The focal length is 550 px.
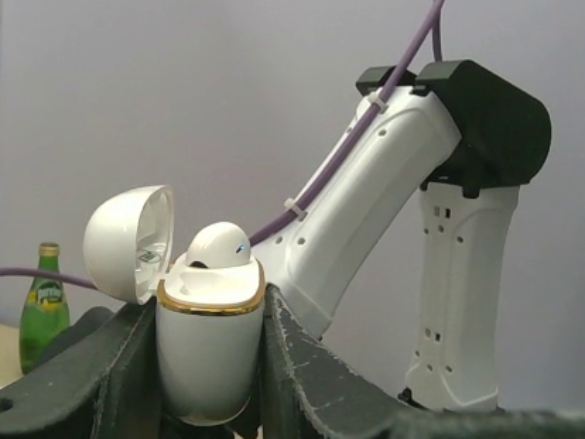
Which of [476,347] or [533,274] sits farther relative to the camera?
[533,274]

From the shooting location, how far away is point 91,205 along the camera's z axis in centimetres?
89.9

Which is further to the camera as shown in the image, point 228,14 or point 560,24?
point 228,14

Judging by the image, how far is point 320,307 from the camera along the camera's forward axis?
1.172 ft

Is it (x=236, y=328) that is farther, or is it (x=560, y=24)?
(x=560, y=24)

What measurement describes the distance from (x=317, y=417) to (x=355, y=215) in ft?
1.00

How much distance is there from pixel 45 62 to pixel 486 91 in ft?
2.50

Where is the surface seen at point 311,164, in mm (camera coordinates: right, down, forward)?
(26, -80, 804)

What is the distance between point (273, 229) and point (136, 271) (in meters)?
0.27

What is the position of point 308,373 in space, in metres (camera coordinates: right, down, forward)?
(0.002, 0.025, 0.090)

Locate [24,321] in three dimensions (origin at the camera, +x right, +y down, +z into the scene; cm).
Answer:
(-36.9, 14.1, 72.8)

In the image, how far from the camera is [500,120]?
400 mm

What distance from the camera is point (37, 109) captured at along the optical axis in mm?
902

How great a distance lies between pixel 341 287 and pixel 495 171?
0.15 meters

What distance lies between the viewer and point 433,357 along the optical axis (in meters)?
0.47

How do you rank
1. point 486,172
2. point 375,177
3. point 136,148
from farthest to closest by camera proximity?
point 136,148, point 486,172, point 375,177

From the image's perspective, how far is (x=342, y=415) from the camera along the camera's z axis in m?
0.07

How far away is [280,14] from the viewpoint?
0.79 metres

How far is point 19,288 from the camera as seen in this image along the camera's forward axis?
95.4 centimetres

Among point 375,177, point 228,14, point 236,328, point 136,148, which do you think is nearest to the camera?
point 236,328

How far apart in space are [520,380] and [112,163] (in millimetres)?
686

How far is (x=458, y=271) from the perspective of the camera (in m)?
0.44

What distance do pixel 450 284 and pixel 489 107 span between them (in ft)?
0.46
